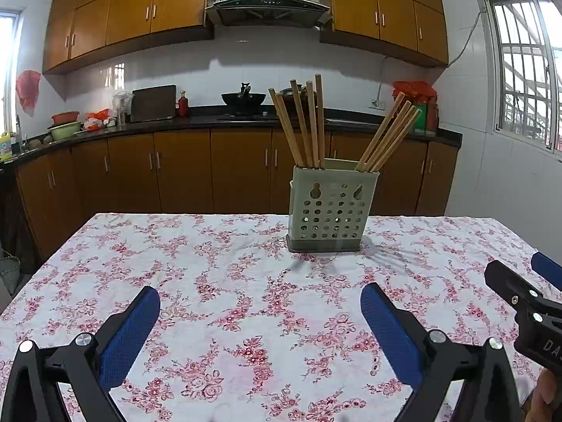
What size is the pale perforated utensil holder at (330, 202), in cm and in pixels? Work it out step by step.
Real size ≈ 15.6 cm
Edge pixels: (329, 251), (335, 159)
Apparent size = sqrt((335 - 329)^2 + (251 - 159)^2) = 92 px
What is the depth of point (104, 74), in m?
1.657
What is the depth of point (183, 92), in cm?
177.8
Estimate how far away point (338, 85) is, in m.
1.794
